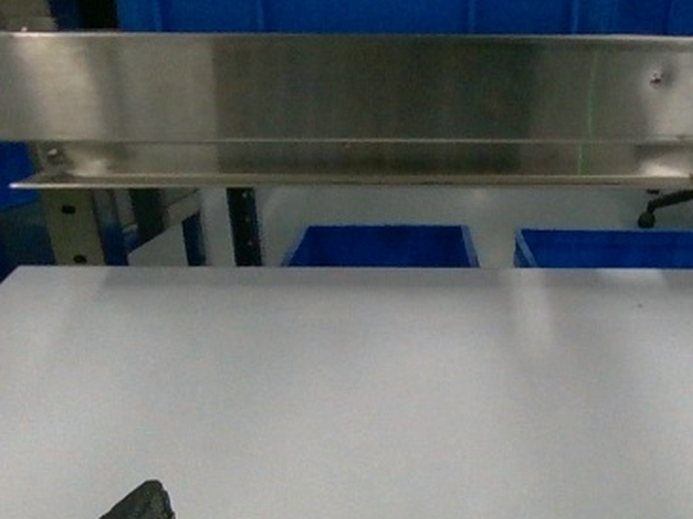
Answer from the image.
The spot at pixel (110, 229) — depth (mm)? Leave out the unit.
749
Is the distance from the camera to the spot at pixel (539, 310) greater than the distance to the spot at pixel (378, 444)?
Yes
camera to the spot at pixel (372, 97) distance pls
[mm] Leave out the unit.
510
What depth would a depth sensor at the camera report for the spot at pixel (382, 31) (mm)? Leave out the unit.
511
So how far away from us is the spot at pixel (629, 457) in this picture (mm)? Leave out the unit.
386
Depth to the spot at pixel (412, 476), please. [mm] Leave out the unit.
383
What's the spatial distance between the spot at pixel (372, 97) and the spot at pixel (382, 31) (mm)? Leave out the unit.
43
